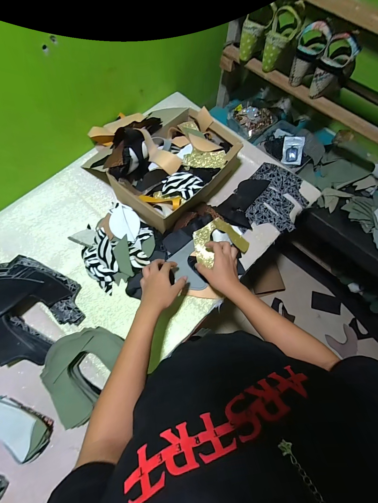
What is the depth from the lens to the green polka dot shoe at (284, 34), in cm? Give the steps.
Opposite edges: (294, 7), (265, 72)
Real size parallel to the image plane: about 20.6 cm
Size in pixels = sqrt((294 - 265)^2 + (72 - 7)^2) = 71 px
Focal length: about 220 px
Distance from the camera = focal length * real size / size in pixels = 220 * 20.6 / 71 = 63.8 cm
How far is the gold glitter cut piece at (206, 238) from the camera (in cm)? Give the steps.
Opposite edges: (197, 261), (245, 240)
Real size parallel to the image plane: about 14.2 cm
Size in pixels = sqrt((245 - 197)^2 + (261 - 240)^2) = 52 px
Distance from the camera = focal length * real size / size in pixels = 220 * 14.2 / 52 = 60.1 cm
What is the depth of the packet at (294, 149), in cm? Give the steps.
Opposite edges: (292, 136), (292, 165)
Real size parallel to the image plane: about 10.9 cm
Size in pixels = 165 - 136 = 29 px
Distance from the camera = focal length * real size / size in pixels = 220 * 10.9 / 29 = 82.7 cm
